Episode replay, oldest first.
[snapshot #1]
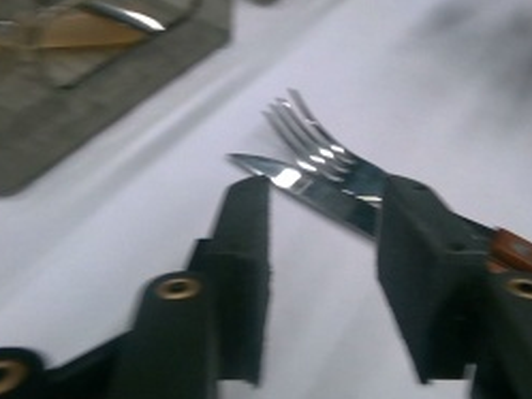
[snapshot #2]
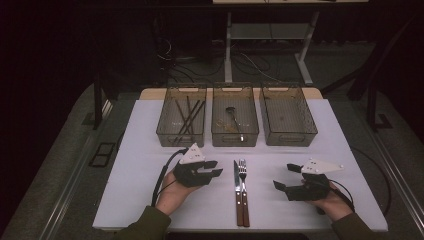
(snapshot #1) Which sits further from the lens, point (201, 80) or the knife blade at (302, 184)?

point (201, 80)

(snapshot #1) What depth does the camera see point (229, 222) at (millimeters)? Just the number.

85

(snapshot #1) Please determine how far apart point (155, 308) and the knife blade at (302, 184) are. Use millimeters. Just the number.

135

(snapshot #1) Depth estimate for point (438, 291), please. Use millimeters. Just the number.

73

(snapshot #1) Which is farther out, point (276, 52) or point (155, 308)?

point (276, 52)

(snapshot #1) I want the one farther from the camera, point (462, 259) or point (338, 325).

point (338, 325)

